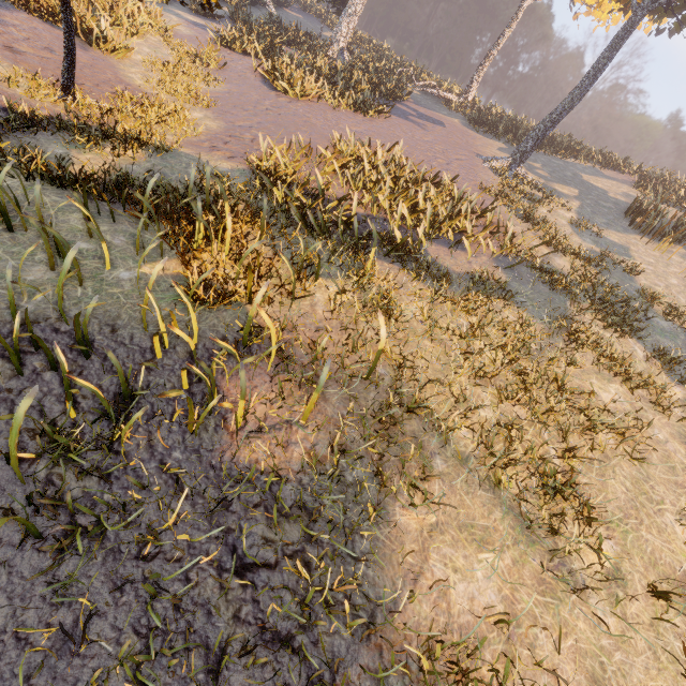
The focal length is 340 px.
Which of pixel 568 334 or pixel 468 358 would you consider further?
pixel 568 334

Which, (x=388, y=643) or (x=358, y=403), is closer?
(x=388, y=643)

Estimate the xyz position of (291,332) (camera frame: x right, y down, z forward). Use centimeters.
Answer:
(-78, -15, 515)

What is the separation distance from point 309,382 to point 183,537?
2.10m

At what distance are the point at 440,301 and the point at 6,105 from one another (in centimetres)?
960

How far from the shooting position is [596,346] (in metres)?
7.25

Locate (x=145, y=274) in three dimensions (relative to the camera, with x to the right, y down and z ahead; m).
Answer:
(-2.89, -1.00, 5.02)

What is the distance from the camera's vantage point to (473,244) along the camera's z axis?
970cm

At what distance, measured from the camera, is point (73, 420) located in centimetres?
328

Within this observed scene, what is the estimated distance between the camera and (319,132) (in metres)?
12.5

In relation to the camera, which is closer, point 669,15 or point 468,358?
point 468,358

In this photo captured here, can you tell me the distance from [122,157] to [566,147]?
29.7 metres

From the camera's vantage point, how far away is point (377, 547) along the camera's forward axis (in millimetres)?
3418

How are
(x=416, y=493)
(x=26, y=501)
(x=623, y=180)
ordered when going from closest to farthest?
(x=26, y=501) → (x=416, y=493) → (x=623, y=180)

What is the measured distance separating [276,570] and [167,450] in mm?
1549

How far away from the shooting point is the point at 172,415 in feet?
12.2

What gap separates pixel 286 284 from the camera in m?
5.87

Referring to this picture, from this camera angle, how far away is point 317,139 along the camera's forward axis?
38.9 feet

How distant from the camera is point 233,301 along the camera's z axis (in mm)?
5219

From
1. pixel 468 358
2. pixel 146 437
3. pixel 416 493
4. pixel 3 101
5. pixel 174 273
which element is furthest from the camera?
pixel 3 101

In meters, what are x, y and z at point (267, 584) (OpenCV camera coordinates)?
(-0.65, 2.07, 2.94)

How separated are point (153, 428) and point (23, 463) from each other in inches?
40.1

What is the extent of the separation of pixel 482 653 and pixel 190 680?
2.42m
